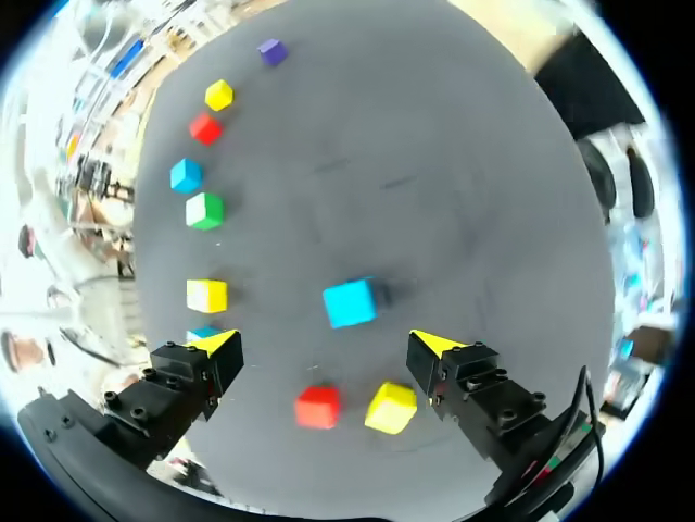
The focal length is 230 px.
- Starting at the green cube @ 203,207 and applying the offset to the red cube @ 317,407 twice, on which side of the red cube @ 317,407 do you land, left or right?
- Right
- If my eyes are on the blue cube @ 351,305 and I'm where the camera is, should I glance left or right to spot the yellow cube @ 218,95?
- Left
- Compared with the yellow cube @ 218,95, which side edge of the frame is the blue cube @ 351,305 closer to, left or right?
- Right
